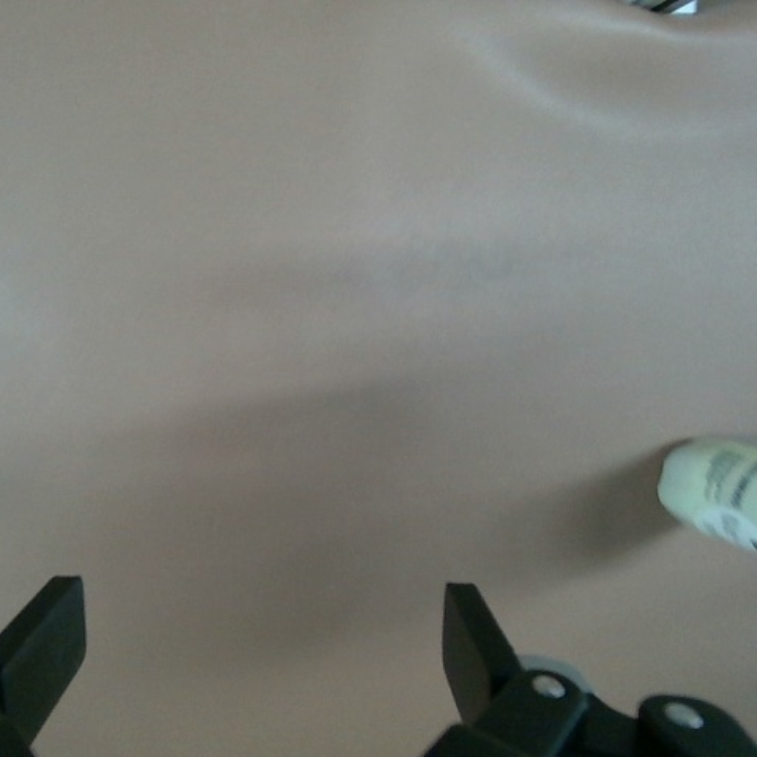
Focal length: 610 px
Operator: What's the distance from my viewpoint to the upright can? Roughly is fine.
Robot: 425 millimeters
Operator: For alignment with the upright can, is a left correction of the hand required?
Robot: nope
